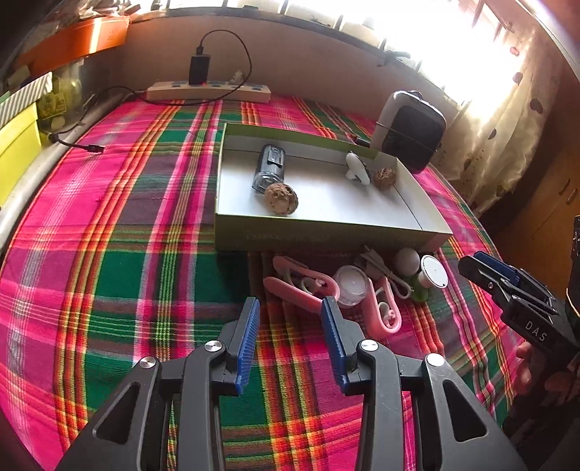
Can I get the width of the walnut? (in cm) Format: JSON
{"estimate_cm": 2.9}
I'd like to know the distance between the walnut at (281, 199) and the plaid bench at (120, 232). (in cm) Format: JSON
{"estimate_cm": 13.4}
